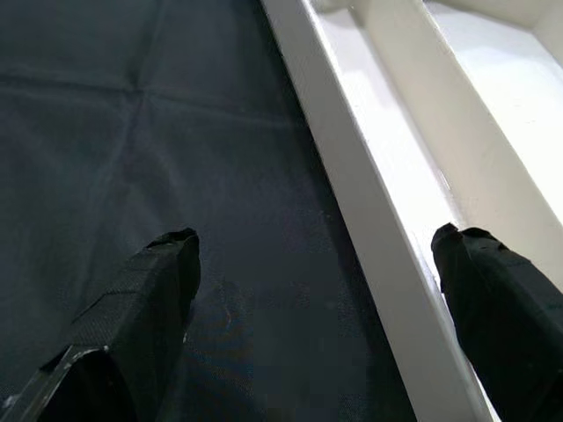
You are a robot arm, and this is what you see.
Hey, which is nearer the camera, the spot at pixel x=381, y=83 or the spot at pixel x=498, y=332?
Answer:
spot at pixel x=498, y=332
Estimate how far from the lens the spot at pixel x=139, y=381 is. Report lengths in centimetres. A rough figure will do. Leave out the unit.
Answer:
7
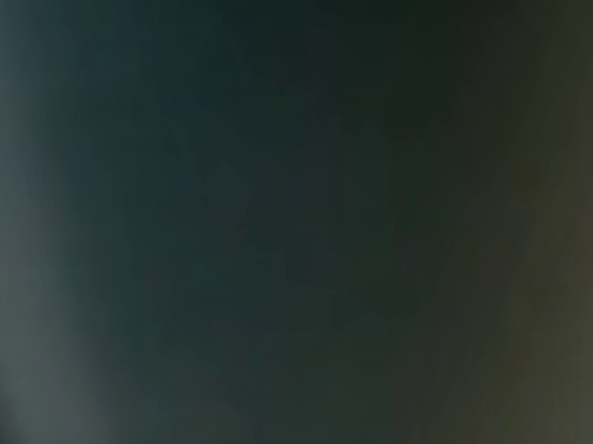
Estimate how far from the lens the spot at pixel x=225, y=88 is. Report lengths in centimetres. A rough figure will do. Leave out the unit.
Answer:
3
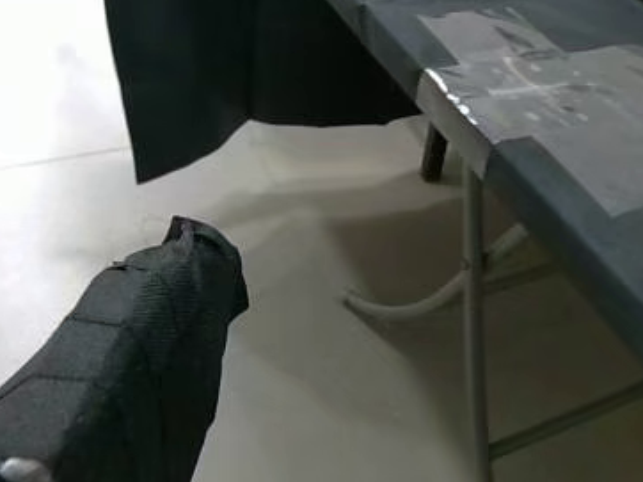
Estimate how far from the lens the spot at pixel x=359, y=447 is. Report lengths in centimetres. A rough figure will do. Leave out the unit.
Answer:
93
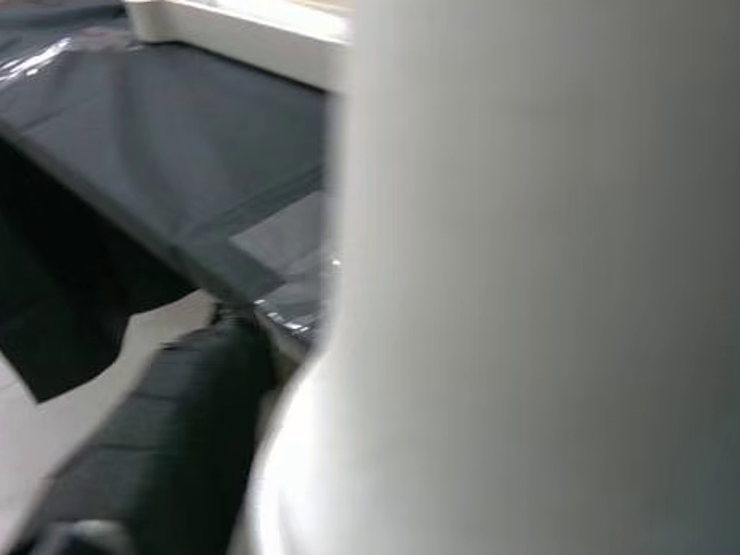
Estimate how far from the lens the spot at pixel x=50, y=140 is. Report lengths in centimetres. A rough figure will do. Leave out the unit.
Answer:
42
